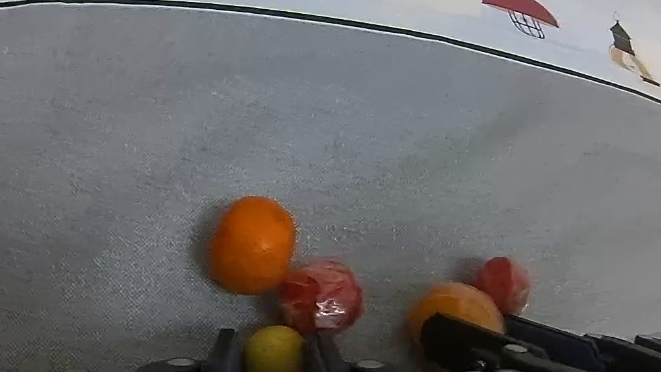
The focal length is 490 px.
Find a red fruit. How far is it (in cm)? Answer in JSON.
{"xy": [319, 295], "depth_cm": 17.6}
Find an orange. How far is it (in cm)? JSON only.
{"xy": [253, 242], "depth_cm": 17.2}
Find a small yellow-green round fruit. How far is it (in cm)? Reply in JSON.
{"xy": [275, 369], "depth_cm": 15.8}
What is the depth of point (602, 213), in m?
0.264
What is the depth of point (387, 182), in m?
0.236
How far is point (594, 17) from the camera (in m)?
0.364
